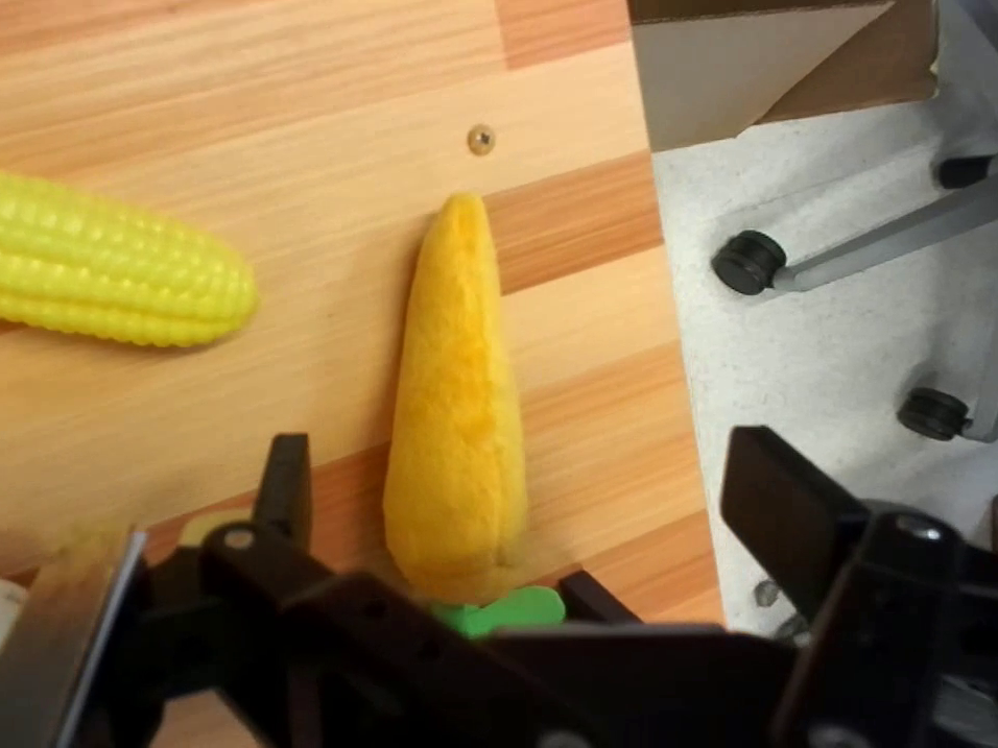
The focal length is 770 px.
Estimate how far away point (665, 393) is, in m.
0.242
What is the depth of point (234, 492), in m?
0.209
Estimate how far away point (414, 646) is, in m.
0.083
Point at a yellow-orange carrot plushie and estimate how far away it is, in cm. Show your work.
Position in the image: (454, 499)
Edges: (455, 195), (455, 603)
Span in pixels = 603 - 195 = 408 px
Real span ≈ 10.6 cm
Distance from the camera = focal length · real span / span in pixels = 770 · 10.6 / 408 = 20.0 cm
